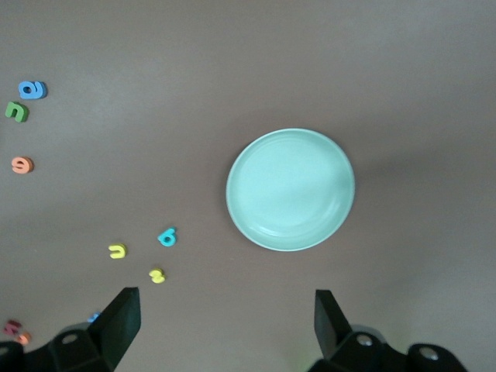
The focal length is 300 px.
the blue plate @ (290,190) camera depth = 0.486 m
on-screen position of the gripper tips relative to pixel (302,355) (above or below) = above
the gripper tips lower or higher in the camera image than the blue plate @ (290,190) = lower
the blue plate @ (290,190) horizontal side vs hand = right
